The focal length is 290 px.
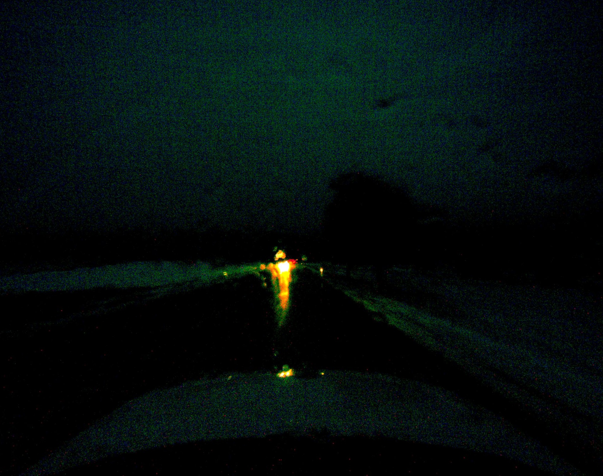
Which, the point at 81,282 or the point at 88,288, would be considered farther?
the point at 81,282

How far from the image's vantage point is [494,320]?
989 centimetres

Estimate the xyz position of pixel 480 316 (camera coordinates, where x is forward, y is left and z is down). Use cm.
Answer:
(1090, -658, 286)

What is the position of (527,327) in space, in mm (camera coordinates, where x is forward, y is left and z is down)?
(8600, -6553, 2592)

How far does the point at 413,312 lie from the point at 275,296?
567 centimetres

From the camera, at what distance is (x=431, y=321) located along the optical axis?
7880 mm

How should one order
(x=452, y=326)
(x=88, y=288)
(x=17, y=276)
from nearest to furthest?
(x=452, y=326) < (x=88, y=288) < (x=17, y=276)

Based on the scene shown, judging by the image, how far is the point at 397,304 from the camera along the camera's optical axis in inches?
419

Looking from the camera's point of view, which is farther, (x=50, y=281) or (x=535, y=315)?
(x=50, y=281)

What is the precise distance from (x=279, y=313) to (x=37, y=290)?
12.0 metres

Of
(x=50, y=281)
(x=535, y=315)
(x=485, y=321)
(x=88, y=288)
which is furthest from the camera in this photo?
(x=50, y=281)

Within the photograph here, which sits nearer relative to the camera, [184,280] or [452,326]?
[452,326]

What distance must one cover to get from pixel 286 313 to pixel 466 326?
476 cm

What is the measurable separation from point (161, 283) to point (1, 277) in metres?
10.5

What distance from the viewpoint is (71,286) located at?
1481 cm

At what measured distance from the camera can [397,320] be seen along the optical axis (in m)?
7.28

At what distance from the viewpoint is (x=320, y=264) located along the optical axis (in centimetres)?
2748

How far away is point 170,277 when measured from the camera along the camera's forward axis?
2661cm

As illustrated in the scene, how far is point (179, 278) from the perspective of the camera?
85.3 feet

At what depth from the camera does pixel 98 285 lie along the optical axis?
16036 mm

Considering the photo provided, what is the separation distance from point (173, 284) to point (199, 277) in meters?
8.06

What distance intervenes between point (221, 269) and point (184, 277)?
398cm

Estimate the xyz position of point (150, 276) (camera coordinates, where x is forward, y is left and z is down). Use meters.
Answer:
(25.27, 13.40, 3.38)
